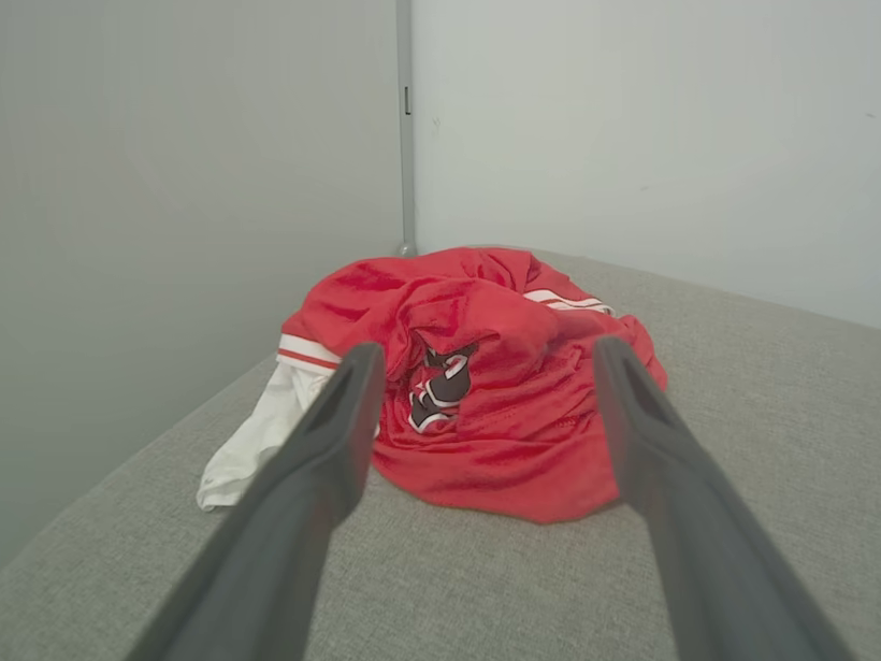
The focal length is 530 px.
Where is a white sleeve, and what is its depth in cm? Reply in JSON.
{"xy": [251, 445], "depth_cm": 27.6}
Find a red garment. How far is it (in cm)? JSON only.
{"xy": [486, 325], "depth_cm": 26.7}
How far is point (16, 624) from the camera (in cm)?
20.1
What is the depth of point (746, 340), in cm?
40.0
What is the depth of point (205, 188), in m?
0.494
